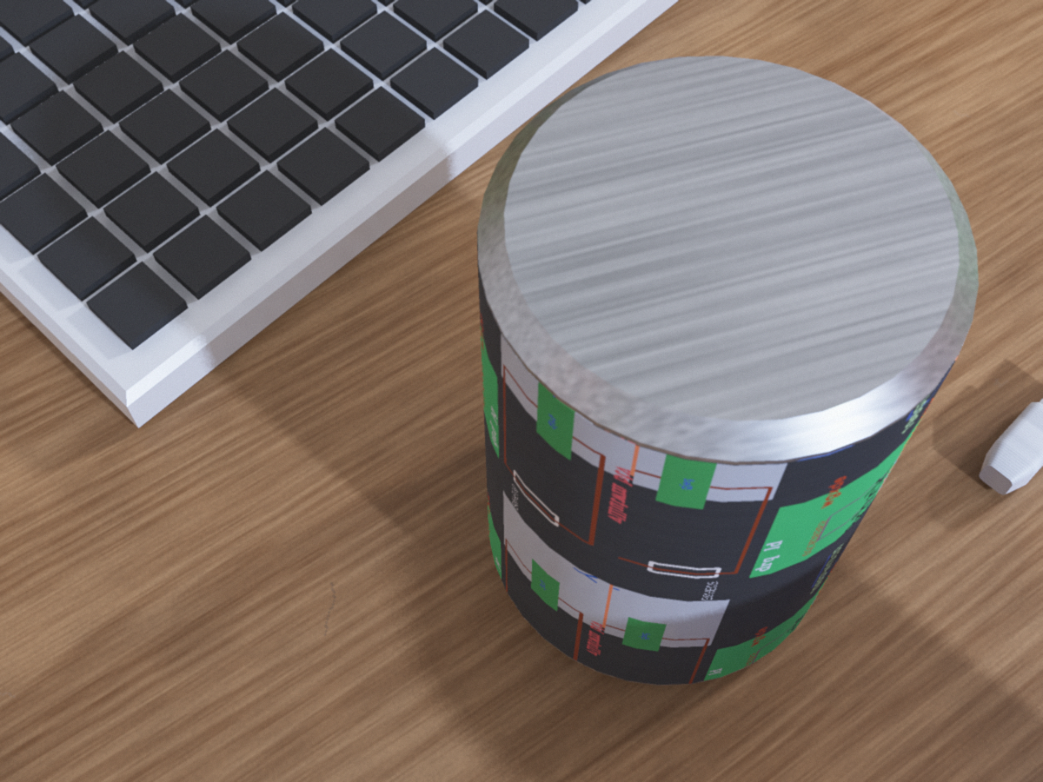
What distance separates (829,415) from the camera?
16.9 cm

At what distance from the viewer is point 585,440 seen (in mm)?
178

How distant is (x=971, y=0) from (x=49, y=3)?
25.6 centimetres

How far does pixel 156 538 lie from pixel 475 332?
0.288ft

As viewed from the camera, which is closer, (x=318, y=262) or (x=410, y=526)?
(x=410, y=526)

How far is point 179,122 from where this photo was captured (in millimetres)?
315

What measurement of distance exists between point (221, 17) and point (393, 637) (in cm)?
17.2

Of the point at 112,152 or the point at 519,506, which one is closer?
the point at 519,506

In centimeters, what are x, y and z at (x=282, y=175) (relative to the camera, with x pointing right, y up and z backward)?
(-5.9, 5.3, -31.0)

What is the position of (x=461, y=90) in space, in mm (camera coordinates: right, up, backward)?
(-15, 76, -320)

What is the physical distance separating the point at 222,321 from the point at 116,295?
0.025 metres

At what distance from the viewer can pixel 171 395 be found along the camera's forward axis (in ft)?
0.953

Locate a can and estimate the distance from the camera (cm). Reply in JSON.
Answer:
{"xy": [704, 353], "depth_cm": 17.3}

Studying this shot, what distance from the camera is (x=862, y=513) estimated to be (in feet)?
0.696

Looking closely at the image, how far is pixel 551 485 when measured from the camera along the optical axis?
198mm

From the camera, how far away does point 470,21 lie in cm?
33.2

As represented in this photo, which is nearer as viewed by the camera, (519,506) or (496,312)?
(496,312)

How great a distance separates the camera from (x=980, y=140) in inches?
13.20
